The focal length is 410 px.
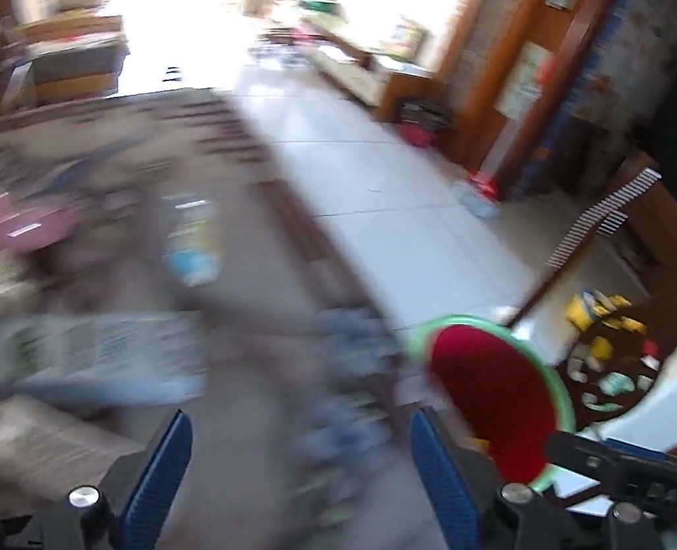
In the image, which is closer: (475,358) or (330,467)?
(330,467)

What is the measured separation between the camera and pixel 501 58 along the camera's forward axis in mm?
1929

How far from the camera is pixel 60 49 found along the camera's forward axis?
141.6cm

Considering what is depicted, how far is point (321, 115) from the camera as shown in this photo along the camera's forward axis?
2.37 meters

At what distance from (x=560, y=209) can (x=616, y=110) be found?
940 millimetres

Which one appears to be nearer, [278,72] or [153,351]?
[153,351]

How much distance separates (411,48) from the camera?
2.55 m

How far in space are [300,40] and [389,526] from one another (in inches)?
138.06

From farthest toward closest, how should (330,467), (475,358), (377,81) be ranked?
1. (377,81)
2. (475,358)
3. (330,467)

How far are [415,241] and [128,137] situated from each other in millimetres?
1442

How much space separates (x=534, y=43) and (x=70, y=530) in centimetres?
248.9

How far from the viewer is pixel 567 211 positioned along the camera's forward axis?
2.65 meters

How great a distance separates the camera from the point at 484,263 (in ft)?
5.97

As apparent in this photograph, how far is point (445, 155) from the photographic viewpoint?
8.126ft

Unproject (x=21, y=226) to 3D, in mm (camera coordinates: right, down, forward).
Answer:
(-262, -47, 262)

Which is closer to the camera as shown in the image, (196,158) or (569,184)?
(196,158)

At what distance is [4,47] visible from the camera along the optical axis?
1.06 m

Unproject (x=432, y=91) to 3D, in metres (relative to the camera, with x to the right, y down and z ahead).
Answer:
(0.636, -1.222, 2.461)

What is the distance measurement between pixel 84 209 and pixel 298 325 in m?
0.24

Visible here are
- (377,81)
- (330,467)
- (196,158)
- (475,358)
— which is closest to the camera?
(330,467)

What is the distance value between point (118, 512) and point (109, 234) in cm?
32.4

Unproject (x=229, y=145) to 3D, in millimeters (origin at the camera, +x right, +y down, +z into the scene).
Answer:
(-134, -165, 479)

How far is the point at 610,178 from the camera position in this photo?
3.00 m
